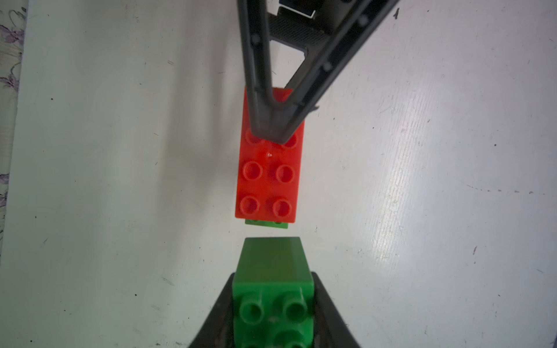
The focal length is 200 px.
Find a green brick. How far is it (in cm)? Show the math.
Pixel: (273, 280)
Opposite edges: (232, 292), (313, 292)
Apparent size = 313 − 232 = 81 px
Actual size ≈ 3.1 cm
Depth = focal length × actual size ÷ apparent size = 200 × 3.1 ÷ 81 = 7.7 cm
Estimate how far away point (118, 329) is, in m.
0.26
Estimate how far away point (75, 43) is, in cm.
23.7
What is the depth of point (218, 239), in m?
0.24
